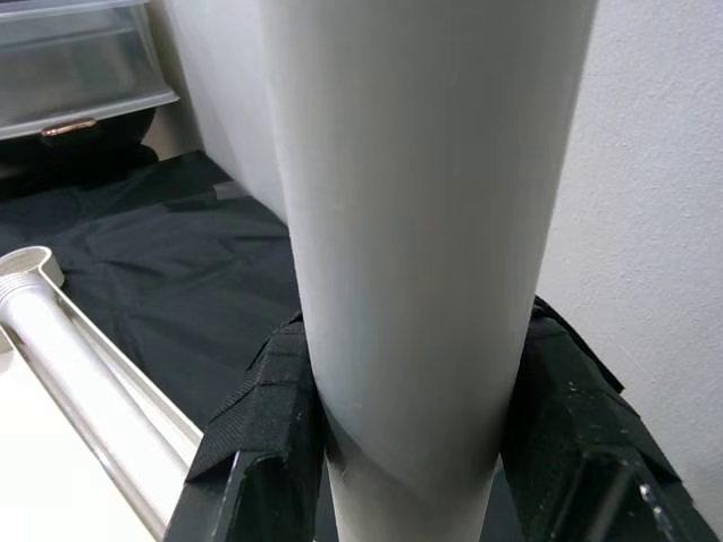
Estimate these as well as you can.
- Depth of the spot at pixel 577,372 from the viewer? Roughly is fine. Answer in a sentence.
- The spot at pixel 577,372 is at a depth of 7 centimetres.
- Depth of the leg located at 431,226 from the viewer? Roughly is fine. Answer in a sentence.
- The leg located at 431,226 is at a depth of 5 centimetres.
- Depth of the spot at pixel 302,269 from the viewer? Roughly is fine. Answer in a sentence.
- The spot at pixel 302,269 is at a depth of 6 centimetres.
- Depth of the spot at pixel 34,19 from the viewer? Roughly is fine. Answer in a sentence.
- The spot at pixel 34,19 is at a depth of 63 centimetres.
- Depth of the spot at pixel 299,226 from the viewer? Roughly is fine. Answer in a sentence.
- The spot at pixel 299,226 is at a depth of 6 centimetres.
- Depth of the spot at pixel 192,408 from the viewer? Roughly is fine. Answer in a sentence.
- The spot at pixel 192,408 is at a depth of 35 centimetres.
